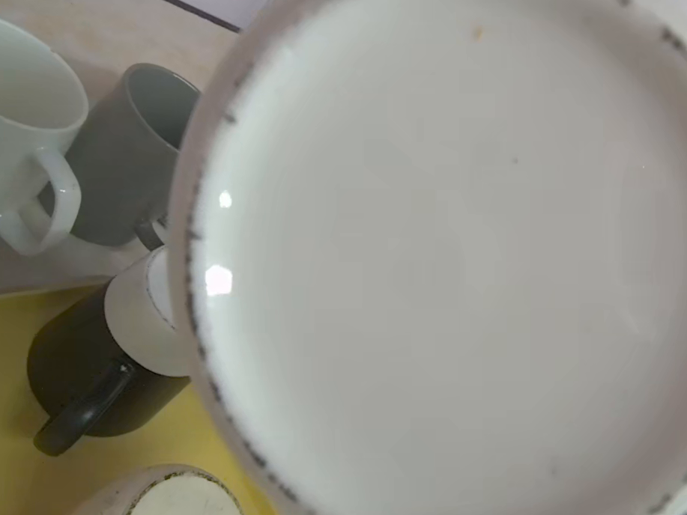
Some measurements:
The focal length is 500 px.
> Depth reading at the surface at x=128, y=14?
24.7 inches
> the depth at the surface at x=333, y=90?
2.3 inches
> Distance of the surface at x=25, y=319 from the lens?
14.9 inches
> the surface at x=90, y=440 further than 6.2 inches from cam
yes
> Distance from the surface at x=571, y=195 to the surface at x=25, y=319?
15.5 inches
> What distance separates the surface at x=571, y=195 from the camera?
2.0 inches
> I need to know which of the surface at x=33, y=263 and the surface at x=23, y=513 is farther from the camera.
the surface at x=33, y=263
